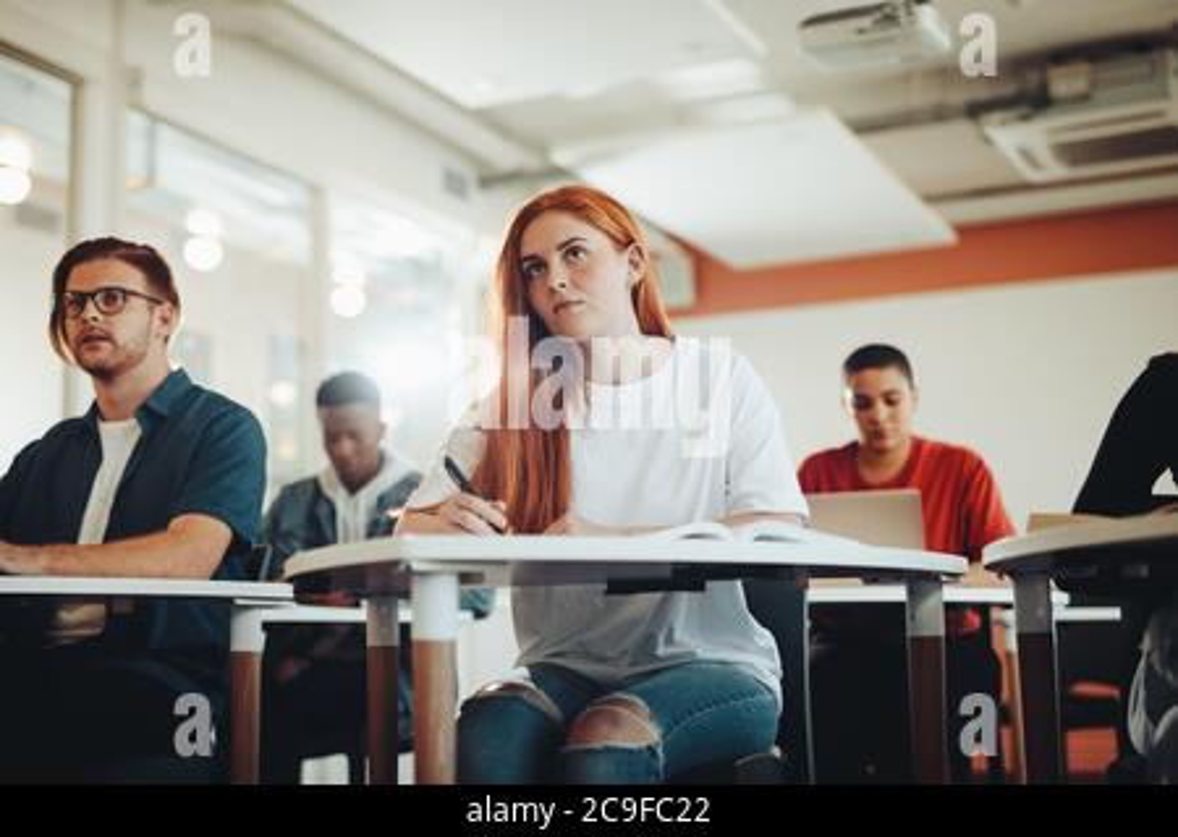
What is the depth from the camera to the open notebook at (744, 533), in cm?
145.4
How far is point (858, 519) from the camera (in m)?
2.918
